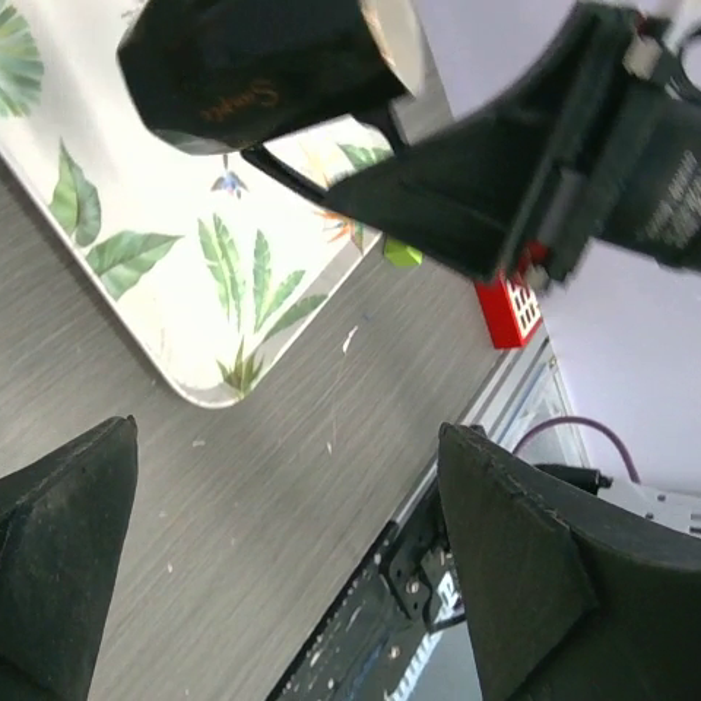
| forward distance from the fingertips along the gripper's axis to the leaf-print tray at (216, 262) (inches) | 8.9 |
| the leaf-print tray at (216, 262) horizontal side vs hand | left |
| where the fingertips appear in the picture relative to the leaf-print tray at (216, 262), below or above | below |
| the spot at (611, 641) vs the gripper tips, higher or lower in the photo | lower |
